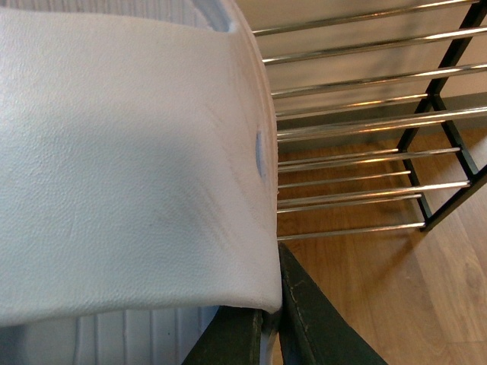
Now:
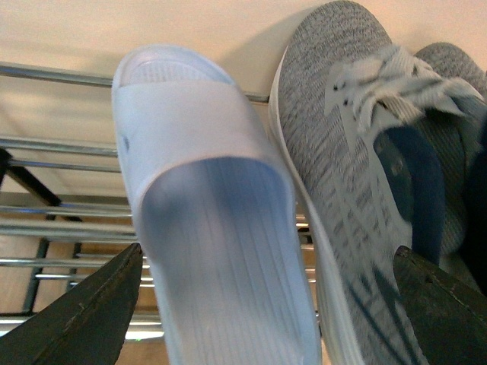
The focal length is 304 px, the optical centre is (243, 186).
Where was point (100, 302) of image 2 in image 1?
on the gripper
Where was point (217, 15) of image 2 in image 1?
out of view
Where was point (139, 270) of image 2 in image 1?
on the gripper
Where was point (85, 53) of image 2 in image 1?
out of view
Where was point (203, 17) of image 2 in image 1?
out of view
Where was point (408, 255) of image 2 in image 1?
on the gripper
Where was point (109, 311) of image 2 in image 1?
on the gripper
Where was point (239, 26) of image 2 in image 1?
out of view
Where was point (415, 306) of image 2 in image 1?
on the gripper
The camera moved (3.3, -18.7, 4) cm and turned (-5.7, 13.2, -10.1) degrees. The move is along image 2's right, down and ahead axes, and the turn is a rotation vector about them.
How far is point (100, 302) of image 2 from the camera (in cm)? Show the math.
Same point in image 1: it moves with the camera, so can't triangulate
Depth by eye ≈ 7.3 cm
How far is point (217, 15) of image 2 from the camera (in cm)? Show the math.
Same point in image 1: out of view, so can't triangulate
Depth by eye ≈ 21.3 cm
